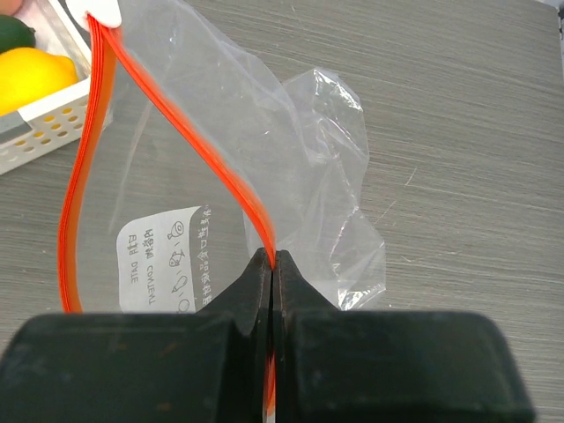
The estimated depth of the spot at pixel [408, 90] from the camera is 42.3 centimeters.
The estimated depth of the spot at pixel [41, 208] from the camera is 30.5 centimeters.
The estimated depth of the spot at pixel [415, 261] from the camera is 37.5 centimeters.
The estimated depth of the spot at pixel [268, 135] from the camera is 36.5 centimeters.
